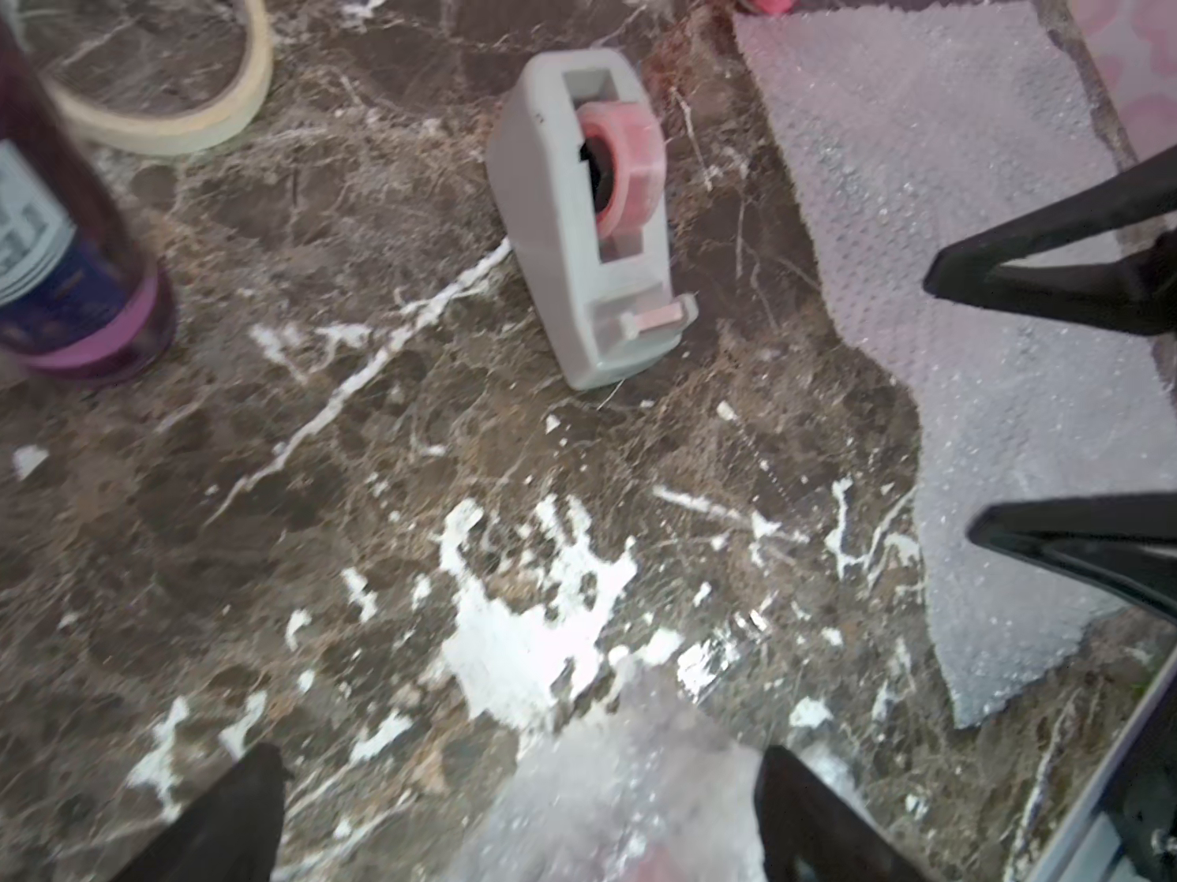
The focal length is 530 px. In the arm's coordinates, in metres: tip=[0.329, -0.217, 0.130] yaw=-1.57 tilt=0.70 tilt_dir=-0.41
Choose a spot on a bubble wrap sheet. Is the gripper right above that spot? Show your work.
Bubble wrap sheet: pixel (927, 113)
Where the gripper would land: (420, 661)
Error right in the image ≈ 0.312 m
Error up in the image ≈ 0.303 m
Image right, in the arm's axes = (cos(yaw), sin(yaw)) = (cos(-1.57), sin(-1.57)) = (0.001, -1.000)
Image up, in the arm's axes = (-sin(yaw), cos(yaw)) = (1.000, 0.001)
Move = error right × image right + error up × image up = 0.312 × (0.001, -1.000) + 0.303 × (1.000, 0.001) = (0.303, -0.312) m
Goal = tip + move = (0.329, -0.217) + (0.303, -0.312) = (0.632, -0.529) m
Length of the move = √(0.303² + (-0.312)²) = 0.435 m
Lined up (within 0.02 m)? 0.435 ≥ 0.02, so no
